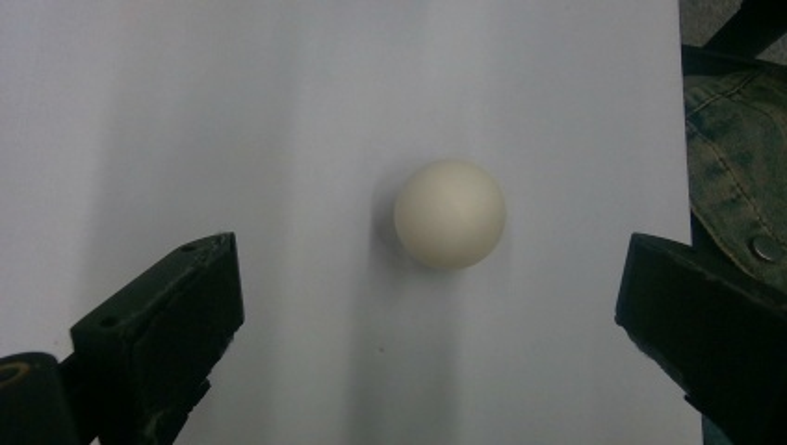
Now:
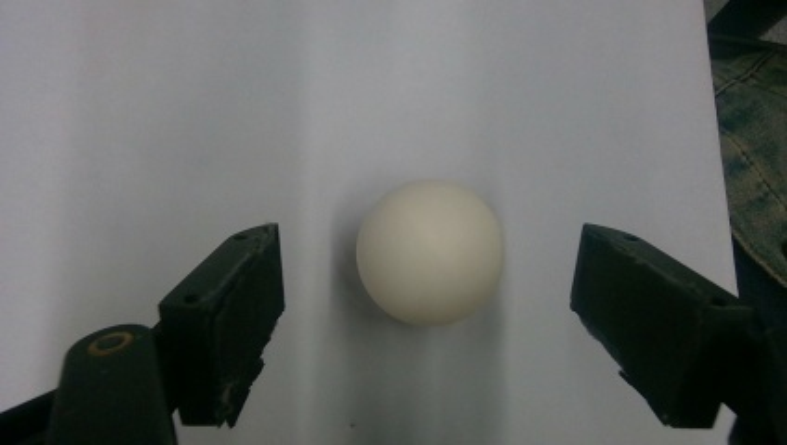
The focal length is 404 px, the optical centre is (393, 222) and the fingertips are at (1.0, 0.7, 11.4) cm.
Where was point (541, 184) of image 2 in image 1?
[543, 172]
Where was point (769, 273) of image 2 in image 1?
[734, 262]
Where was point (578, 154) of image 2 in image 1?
[575, 149]
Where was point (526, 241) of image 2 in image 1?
[529, 216]
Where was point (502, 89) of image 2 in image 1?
[513, 91]
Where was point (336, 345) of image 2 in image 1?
[372, 288]
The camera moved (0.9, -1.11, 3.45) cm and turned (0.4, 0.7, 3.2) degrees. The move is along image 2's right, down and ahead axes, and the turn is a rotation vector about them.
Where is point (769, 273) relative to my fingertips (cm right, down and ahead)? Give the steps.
In image 1: (734, 262)
Lens distortion: small
Without the rotation = (734, 262) rotated by (-0.4, -0.7, -3.2) degrees = (728, 246)
Shift in x = 728 - 769 = -41 px
Pixels from centre = 728 - 393 = 335 px
Depth = (focal length × move right - pixels from centre × move ahead) / shift = (404 × 0.9 - 335 × 3.45) / (-41) = (363.6 - 1155.75) / (-41) = -792.15 / (-41) = 19.3 cm
Right of the camera ≈ 18.1 cm
Down from the camera ≈ 2.5 cm
From the fingertips = (right, down, depth) - fingertips = (18.1, 2.5, 19.3) - (1.0, 0.7, 11.4) = (17.1, 1.8, 7.9) cm
If I closed now, would that point be between the fingertips? no
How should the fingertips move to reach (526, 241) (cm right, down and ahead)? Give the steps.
In image 1: (529, 216)
Lens distortion: small
Without the rotation = (529, 216) rotated by (-0.4, -0.7, -3.2) degrees = (523, 211)
Shift in y = 211 - 241 = -30 px
Pixels from centre = 211 - 222 = -11 px
Depth = (focal length × move down - pixels from centre × move ahead) / shift = (404 × (-1.11) - (-11) × 3.45) / (-30) = (-448.44 - (-37.95)) / (-30) = -410.49 / (-30) = 13.7 cm
Right of the camera = (x - centre x) × depth / focal length = (526 - 393) × 13.7 / 404 = 4.5 cm
Down from the camera = (y - centre y) × depth / focal length = (241 - 222) × 13.7 / 404 = 0.6 cm
From the fingertips = (right, down, depth) - fingertips = (4.5, 0.6, 13.7) - (1.0, 0.7, 11.4) = (3.5, -0.1, 2.3) cm
If I closed now, would that point be between the fingertips? no
